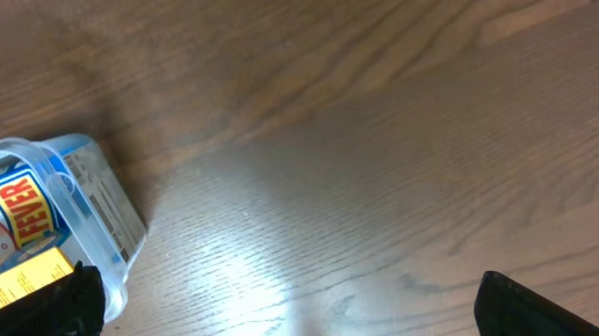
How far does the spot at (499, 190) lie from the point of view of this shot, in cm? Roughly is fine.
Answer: 36 centimeters.
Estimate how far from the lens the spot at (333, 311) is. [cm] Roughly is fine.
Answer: 37 centimeters.
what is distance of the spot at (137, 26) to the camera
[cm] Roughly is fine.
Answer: 29 centimeters.
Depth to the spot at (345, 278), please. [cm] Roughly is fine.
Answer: 37 centimeters.
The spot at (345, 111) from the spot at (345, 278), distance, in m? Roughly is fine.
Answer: 0.16 meters.
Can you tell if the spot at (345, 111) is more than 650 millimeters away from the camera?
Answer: No.
